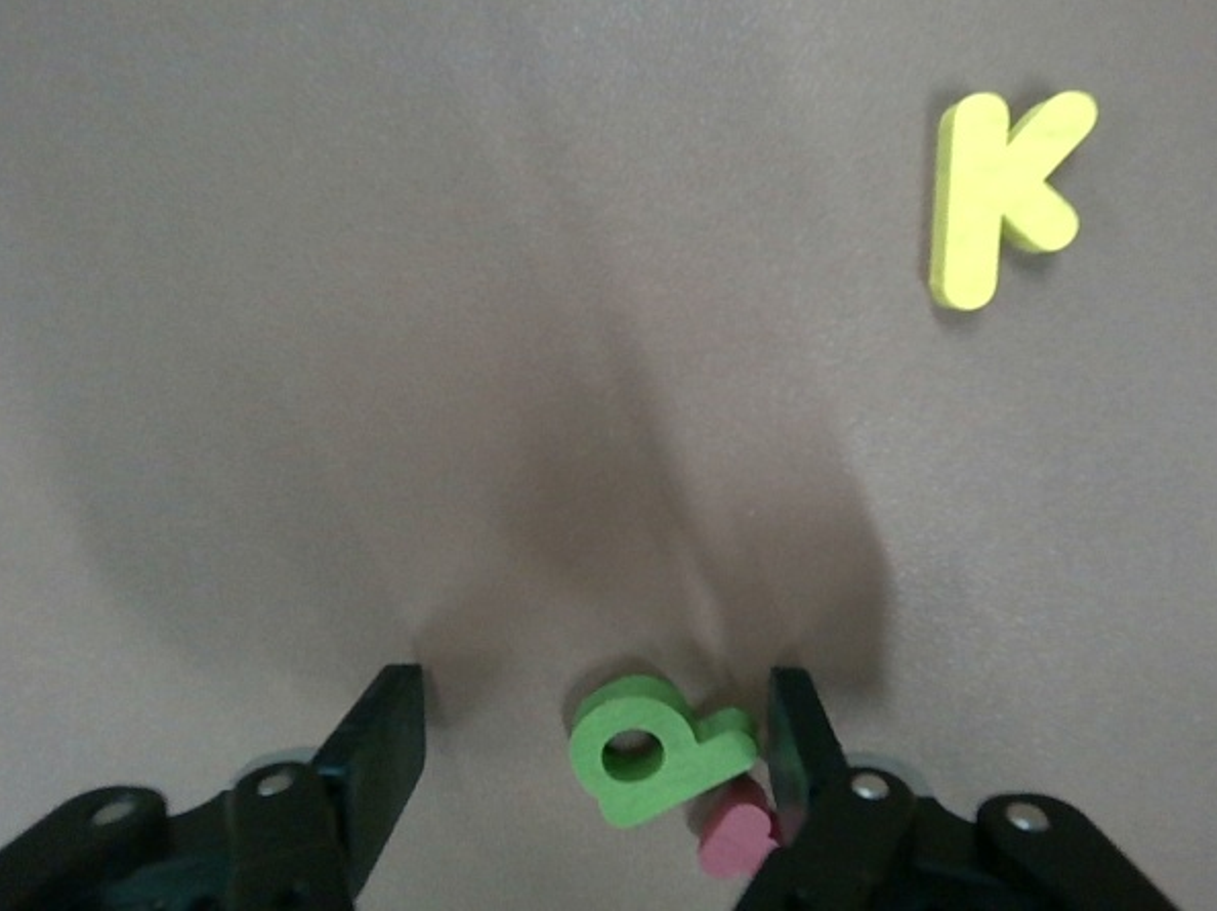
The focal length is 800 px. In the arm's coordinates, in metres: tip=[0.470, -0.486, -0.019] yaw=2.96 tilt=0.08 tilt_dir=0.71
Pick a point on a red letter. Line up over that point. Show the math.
Red letter: at (732, 830)
Where the gripper would land: (593, 728)
Offset right in the picture ≈ 0.028 m
Offset up in the picture ≈ -0.009 m
Picture right, in the arm's axes = (cos(yaw), sin(yaw)) = (cos(2.96), sin(2.96)) = (-0.984, 0.181)
Picture up, in the arm's axes = (-sin(yaw), cos(yaw)) = (-0.181, -0.984)
Move = offset right × picture right + offset up × picture up = 0.028 × (-0.984, 0.181) + (-0.009) × (-0.181, -0.984) = (-0.026, 0.014) m
New position = tip + move = (0.470, -0.486) + (-0.026, 0.014) = (0.444, -0.472) m
Distance to move = √((-0.026)² + 0.014²) = 0.030 m
Lined up before the move (within 0.02 m)? 0.030 ≥ 0.02, so no
